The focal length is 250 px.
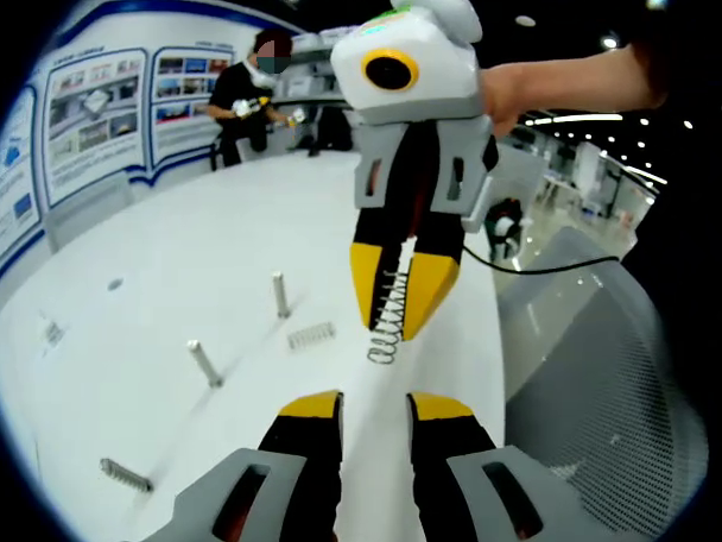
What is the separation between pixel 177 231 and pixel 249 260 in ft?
0.88

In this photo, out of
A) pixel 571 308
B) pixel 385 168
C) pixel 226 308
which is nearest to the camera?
pixel 385 168

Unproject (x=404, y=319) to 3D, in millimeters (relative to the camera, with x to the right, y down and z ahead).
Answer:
(22, 25, 126)

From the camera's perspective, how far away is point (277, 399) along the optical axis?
0.645 ft

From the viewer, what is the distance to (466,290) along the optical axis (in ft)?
1.18

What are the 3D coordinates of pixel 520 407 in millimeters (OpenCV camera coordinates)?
(174, 149, 206)

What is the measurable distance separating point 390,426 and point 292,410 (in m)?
0.14

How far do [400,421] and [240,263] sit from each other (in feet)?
1.08

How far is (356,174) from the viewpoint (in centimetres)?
15.0

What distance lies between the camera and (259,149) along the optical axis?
134.4cm

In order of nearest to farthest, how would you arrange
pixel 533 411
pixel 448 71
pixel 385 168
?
pixel 448 71 → pixel 385 168 → pixel 533 411

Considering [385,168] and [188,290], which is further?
[188,290]

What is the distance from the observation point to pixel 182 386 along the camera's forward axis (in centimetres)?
18.5

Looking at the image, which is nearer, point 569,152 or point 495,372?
point 495,372

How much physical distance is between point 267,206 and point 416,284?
584 mm

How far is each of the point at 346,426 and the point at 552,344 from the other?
244mm

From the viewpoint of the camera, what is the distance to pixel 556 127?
3633 millimetres

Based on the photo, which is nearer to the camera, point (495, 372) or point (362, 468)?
point (362, 468)

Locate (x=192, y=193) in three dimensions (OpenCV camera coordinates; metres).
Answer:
(-0.608, -0.281, 0.731)

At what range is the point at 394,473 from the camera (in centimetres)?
14.7

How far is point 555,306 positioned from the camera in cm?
24.5

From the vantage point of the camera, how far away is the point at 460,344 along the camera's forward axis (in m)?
0.27

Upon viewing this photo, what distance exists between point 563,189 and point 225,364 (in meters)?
5.66
